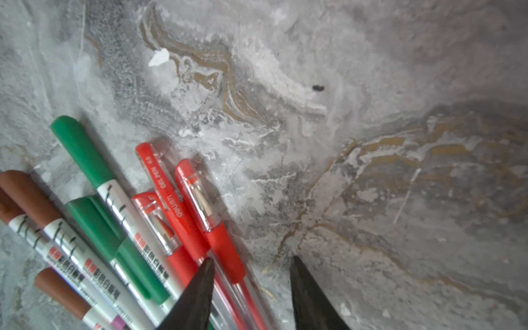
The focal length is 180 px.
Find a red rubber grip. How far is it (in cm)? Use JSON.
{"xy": [219, 239], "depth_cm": 9.7}
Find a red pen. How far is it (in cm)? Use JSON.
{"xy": [198, 203], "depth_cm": 9.6}
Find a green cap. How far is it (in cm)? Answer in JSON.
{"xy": [68, 131], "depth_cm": 10.3}
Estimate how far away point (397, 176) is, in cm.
8.3
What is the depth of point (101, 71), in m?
0.104
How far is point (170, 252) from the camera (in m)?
0.102
